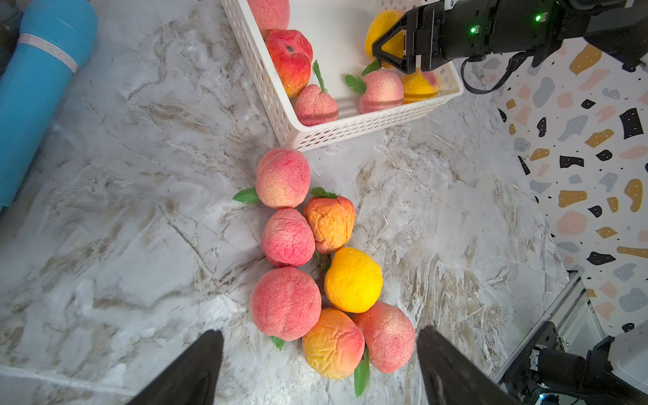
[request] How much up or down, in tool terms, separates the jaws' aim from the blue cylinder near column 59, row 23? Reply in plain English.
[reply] 13.8 cm up relative to the gripper axis.
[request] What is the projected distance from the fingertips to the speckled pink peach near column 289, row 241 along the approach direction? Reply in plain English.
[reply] The speckled pink peach near column 289, row 241: 13.3 cm.
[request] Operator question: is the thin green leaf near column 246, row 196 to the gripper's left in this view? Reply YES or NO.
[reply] YES
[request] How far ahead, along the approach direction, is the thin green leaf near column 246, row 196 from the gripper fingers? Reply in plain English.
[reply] The thin green leaf near column 246, row 196 is 19.7 cm ahead.
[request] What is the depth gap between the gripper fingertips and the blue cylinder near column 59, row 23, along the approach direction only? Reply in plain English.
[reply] 19.6 cm forward.
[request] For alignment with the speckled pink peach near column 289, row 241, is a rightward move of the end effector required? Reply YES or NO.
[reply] NO
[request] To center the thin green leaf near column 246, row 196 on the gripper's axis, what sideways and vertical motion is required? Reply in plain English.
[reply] The in-plane displacement from the gripper axis to the thin green leaf near column 246, row 196 amounts to 9.1 cm left and 2.4 cm down.
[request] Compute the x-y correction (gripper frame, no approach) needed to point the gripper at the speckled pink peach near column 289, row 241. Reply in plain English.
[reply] Move the gripper 3.2 cm left and 4.4 cm down.
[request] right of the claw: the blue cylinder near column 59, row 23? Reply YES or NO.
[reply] NO
